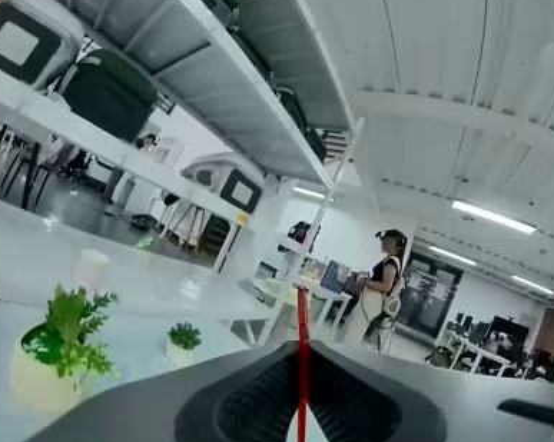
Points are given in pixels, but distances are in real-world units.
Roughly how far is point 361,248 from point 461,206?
2.525m

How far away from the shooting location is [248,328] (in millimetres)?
1281

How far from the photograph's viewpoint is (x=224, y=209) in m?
0.728

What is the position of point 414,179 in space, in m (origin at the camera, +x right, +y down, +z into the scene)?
(2.311, -0.735, 3.216)

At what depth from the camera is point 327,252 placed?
4.947m

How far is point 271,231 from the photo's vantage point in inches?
37.94

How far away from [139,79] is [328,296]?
2133mm

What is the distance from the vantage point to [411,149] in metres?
2.612

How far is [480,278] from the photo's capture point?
13.473ft

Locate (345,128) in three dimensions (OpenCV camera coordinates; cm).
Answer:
(45.4, -63.7, 135.8)

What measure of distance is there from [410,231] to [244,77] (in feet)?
15.980

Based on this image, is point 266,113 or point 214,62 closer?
point 214,62

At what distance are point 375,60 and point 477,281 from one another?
578.2 centimetres

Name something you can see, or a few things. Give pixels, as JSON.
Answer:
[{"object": "rod", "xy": [302, 395]}]

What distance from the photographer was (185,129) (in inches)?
186.78

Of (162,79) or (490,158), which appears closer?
(162,79)

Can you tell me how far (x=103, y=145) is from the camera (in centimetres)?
41.1

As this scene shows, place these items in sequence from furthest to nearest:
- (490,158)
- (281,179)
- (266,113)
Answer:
1. (490,158)
2. (281,179)
3. (266,113)
